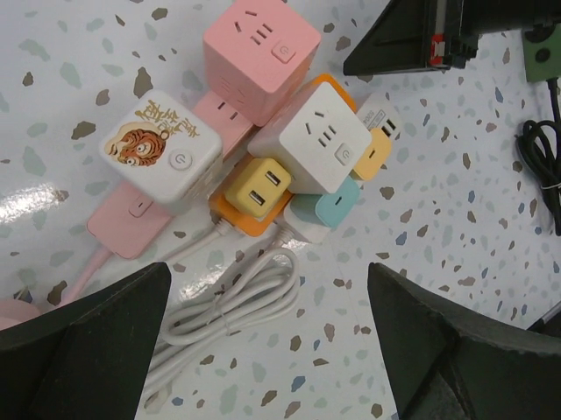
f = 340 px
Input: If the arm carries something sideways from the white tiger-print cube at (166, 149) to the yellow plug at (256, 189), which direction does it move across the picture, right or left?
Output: right
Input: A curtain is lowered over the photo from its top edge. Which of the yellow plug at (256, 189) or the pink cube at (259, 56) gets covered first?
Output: the pink cube
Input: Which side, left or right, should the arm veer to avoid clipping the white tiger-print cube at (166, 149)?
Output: right
